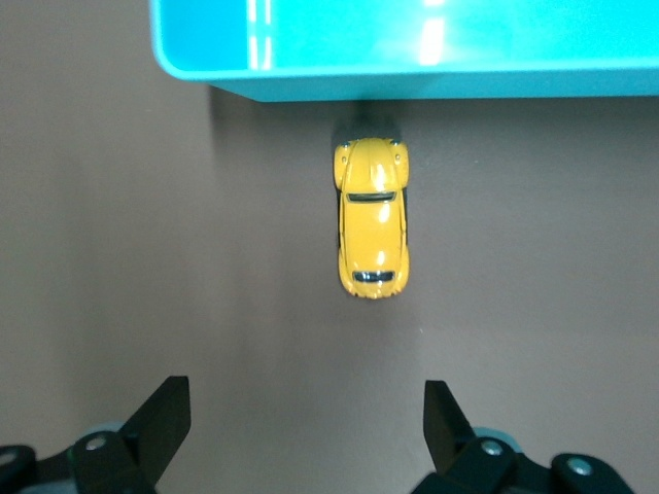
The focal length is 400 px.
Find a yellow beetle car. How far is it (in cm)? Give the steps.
Pixel: (372, 167)
Edges: (370, 138), (372, 297)
Span in pixels = √((372 - 370)² + (297 - 138)²) = 159 px
Real span ≈ 10.2 cm
Depth = focal length · real span / span in pixels = 400 · 10.2 / 159 = 25.7 cm
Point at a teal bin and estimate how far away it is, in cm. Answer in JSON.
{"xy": [264, 50], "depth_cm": 26.3}
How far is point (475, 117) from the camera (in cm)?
25.9
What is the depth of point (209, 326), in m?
0.301
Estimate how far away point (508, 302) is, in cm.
27.8
